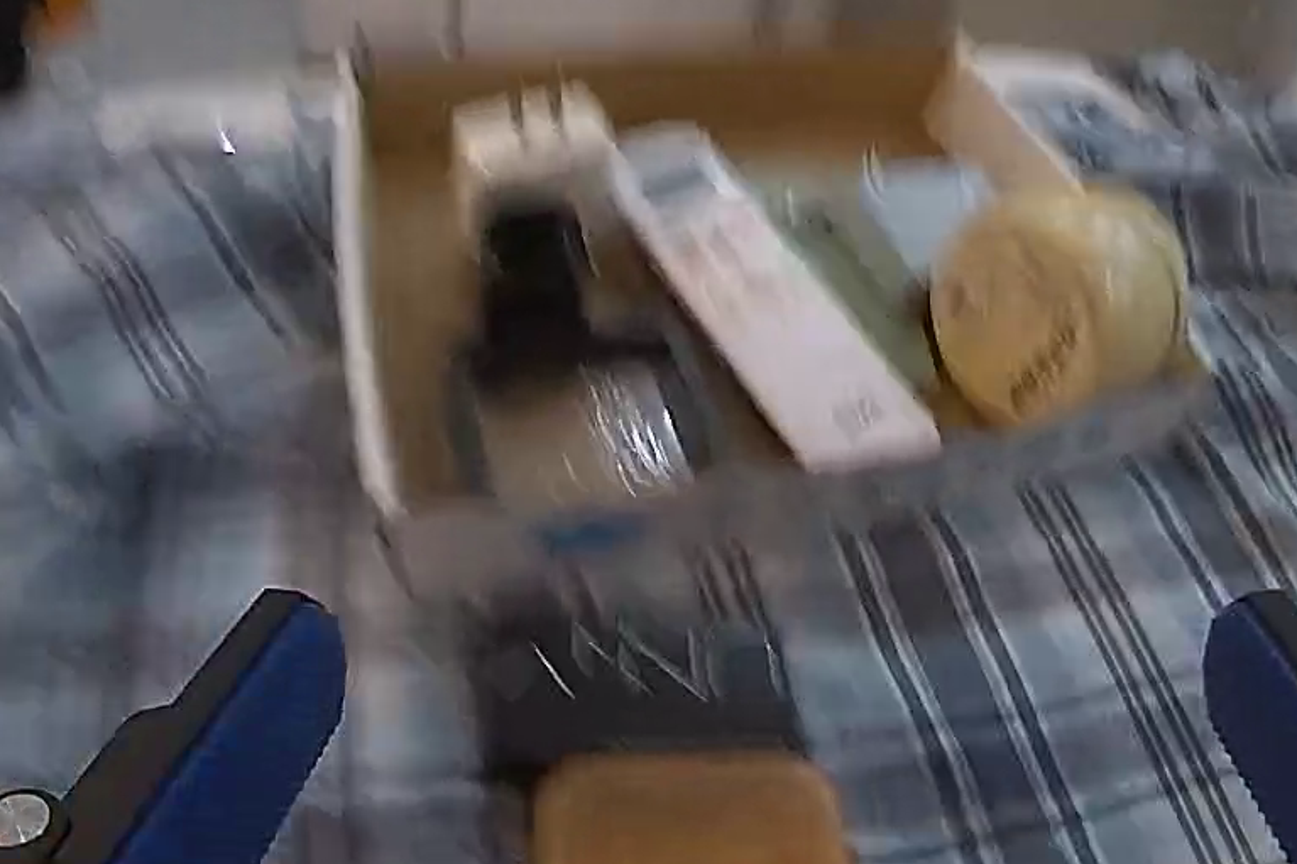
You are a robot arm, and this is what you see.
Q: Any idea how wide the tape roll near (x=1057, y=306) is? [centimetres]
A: 7.8 centimetres
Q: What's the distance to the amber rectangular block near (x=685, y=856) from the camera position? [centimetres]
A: 18.4 centimetres
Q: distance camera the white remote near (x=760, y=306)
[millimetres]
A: 307 millimetres
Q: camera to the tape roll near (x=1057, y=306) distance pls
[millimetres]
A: 280 millimetres
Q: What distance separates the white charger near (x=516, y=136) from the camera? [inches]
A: 11.9 inches
